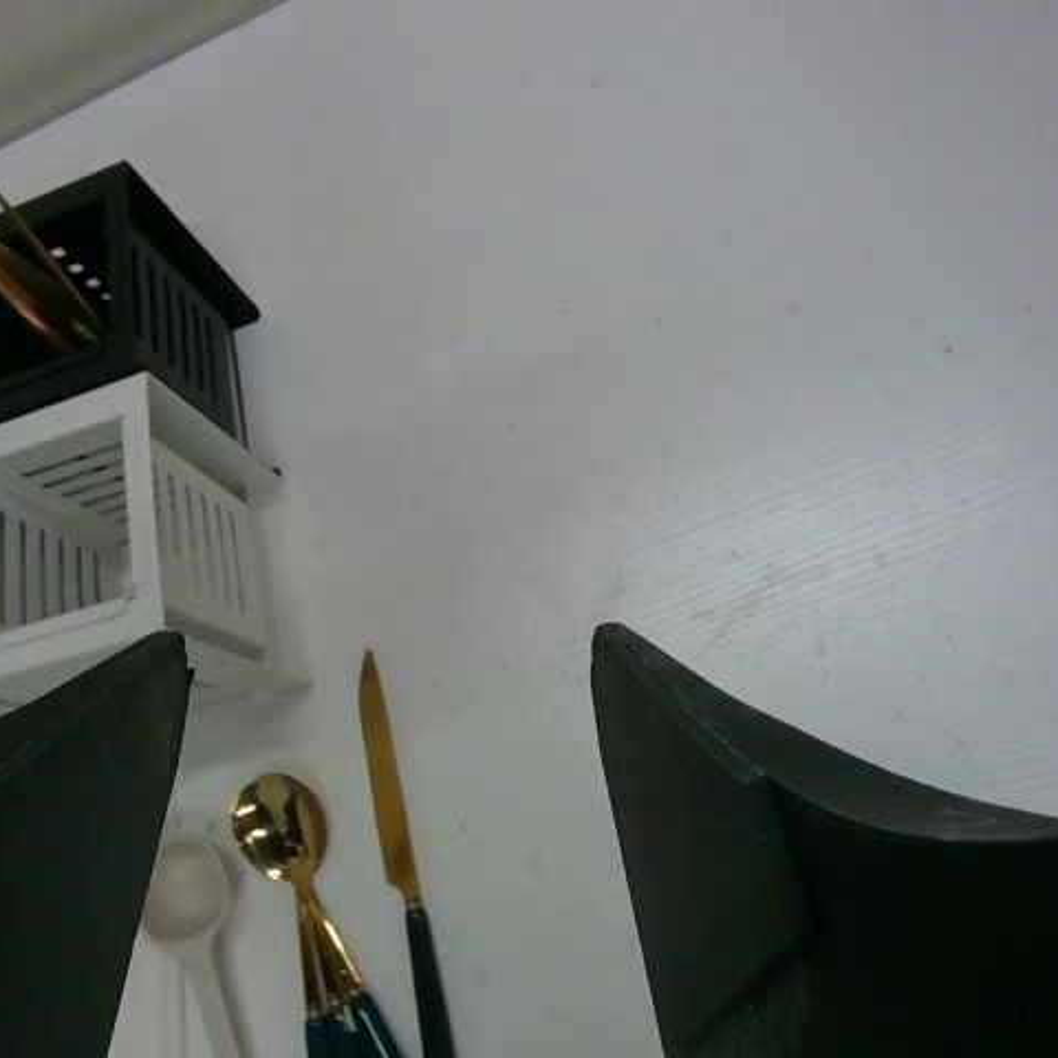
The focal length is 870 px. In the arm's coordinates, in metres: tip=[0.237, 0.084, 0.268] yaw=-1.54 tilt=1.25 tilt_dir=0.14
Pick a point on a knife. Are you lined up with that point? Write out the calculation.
Knife: pixel (393, 825)
Where the gripper would land if lowered straight down: (594, 771)
Error right in the picture ≈ -0.090 m
Error up in the picture ≈ -0.020 m
Picture right, in the arm's axes = (cos(yaw), sin(yaw)) = (cos(-1.54), sin(-1.54)) = (0.031, -1.000)
Picture up, in the arm's axes = (-sin(yaw), cos(yaw)) = (1.000, 0.031)
Move = error right × picture right + error up × picture up = -0.090 × (0.031, -1.000) + (-0.020) × (1.000, 0.031) = (-0.023, 0.089) m
Target = tip + move = (0.237, 0.084) + (-0.023, 0.089) = (0.214, 0.173) m
Length of the move = √((-0.023)² + 0.089²) = 0.092 m
Lined up (within 0.02 m)? 0.092 ≥ 0.02, so no
